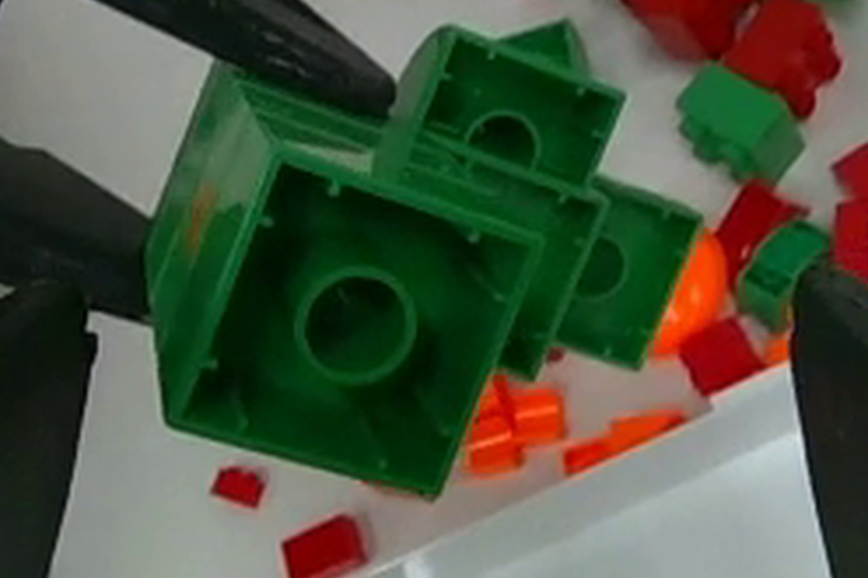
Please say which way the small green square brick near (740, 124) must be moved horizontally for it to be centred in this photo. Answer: left
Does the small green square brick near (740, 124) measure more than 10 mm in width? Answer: yes
